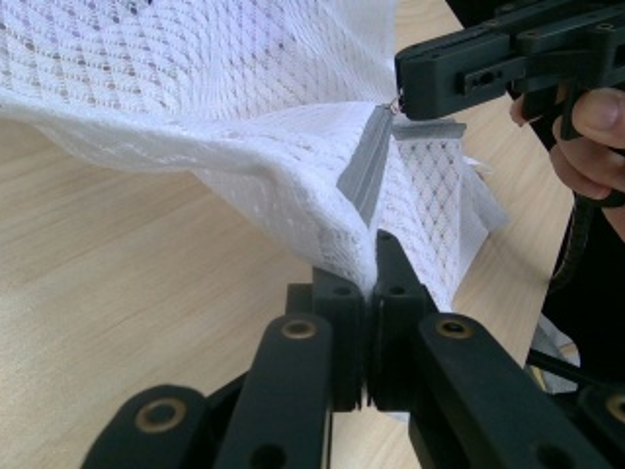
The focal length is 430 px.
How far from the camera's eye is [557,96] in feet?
0.635

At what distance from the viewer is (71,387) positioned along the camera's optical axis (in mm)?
121

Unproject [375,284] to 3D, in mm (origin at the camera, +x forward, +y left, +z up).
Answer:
(87, -13, -10)

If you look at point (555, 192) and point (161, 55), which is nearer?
point (161, 55)

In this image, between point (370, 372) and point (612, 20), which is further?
point (612, 20)

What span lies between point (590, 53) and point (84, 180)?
0.582 feet

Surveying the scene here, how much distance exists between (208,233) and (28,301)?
0.206ft

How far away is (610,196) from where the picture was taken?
8.33 inches

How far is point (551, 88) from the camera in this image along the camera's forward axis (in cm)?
19.1

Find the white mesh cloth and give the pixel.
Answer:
[219,88]

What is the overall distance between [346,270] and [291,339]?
0.97 inches

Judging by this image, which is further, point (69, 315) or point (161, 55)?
point (161, 55)

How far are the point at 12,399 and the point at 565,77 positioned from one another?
0.670 ft

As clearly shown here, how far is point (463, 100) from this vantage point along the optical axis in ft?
0.514

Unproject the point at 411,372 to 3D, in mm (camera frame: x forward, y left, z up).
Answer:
(80, -19, -26)

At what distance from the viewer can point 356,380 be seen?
0.082m

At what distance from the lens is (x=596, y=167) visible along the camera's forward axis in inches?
7.85

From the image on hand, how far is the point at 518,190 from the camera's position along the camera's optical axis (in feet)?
1.338
